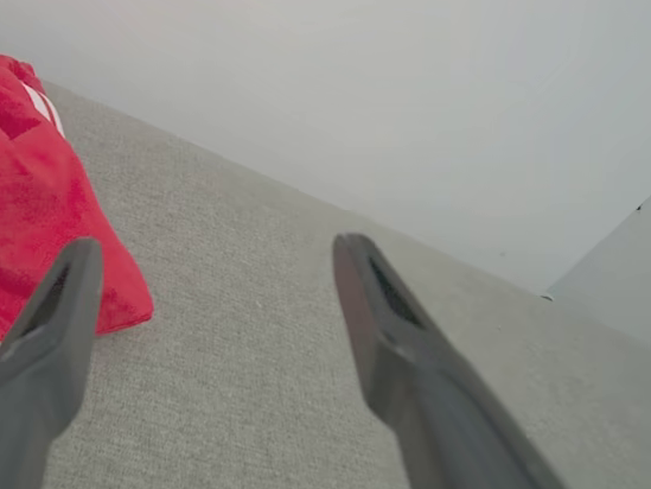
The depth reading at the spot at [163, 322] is 11.1 inches.
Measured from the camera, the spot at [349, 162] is 25.8 inches away.
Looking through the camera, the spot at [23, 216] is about 8.0 inches away.
